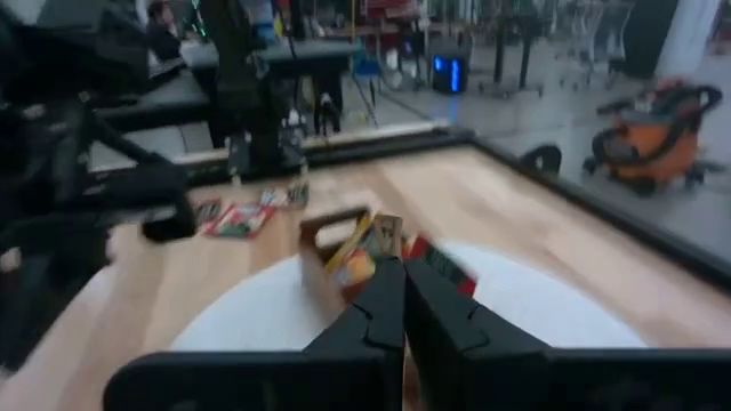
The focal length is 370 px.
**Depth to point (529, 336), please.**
62 mm

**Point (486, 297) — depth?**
327 mm

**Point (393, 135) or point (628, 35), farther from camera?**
point (628, 35)

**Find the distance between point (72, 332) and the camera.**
313 mm

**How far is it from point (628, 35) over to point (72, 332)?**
5244 mm

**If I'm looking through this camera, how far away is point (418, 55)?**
4298 mm

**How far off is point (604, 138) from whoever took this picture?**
2276 mm

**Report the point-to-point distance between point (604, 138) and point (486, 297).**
2430 mm

